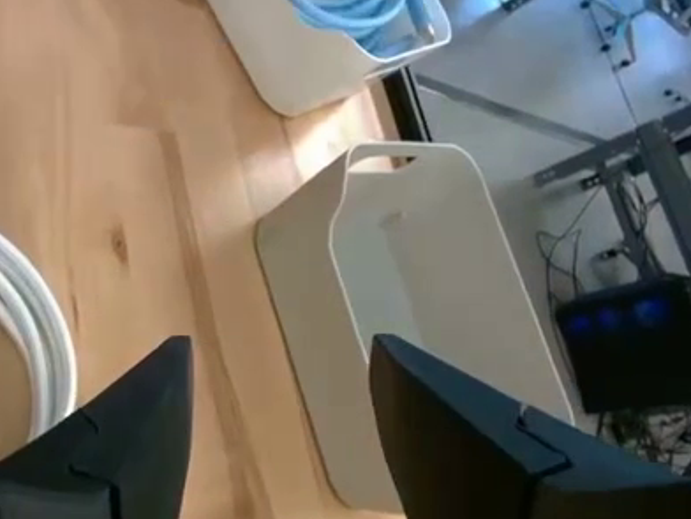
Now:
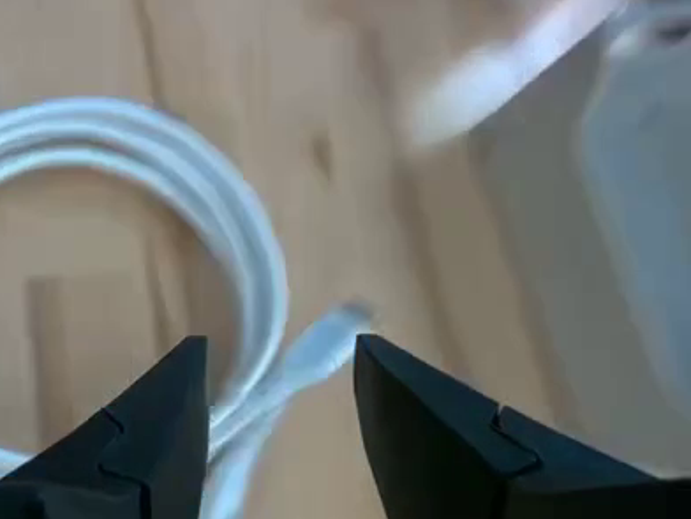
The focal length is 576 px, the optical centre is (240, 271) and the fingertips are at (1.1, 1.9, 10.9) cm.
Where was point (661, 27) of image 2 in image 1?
[391, 155]
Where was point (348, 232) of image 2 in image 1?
[140, 315]
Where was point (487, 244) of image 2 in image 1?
[264, 326]
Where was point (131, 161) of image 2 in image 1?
out of view
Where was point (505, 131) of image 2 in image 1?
[279, 230]
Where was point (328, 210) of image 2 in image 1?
[123, 297]
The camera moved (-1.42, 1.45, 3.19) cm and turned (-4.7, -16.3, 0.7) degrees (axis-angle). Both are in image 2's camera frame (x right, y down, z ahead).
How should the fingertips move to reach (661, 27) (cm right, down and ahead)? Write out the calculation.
Same point in image 1: (391, 155)
Lens distortion: too large to triangulate
Estimated depth ≈ 24.6 cm
Right of the camera ≈ 18.3 cm
Down from the camera ≈ -10.6 cm
Offset = (right, down, depth) − fingertips = (18.3, -10.6, 24.6) − (1.1, 1.9, 10.9) = (17.2, -12.5, 13.7) cm
Between the fingers? no
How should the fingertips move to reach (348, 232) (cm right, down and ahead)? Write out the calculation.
Same point in image 1: (140, 315)
Lens distortion: small
Corrected for the turn = (140, 315) rotated by (4.7, 16.3, -0.7) degrees = (306, 267)
Parallax in x = 306 − 348 = -42 px
Pixels from centre = 306 − 240 = 66 px
Depth = (focal length × move right − pixels from centre × move ahead) / parallax = (576 × (-1.42) − 66 × 3.19) / (-42) = (-817.92 − 210.54) / (-42) = -1028.46 / (-42) = 24.5 cm
Right of the camera = (x − centre x) × depth / focal length = (348 − 240) × 24.5 / 576 = 4.6 cm
Down from the camera = (y − centre y) × depth / focal length = (232 − 271) × 24.5 / 576 = -1.7 cm
Offset = (right, down, depth) − fingertips = (4.6, -1.7, 24.5) − (1.1, 1.9, 10.9) = (3.5, -3.6, 13.6) cm
Between the fingers? no
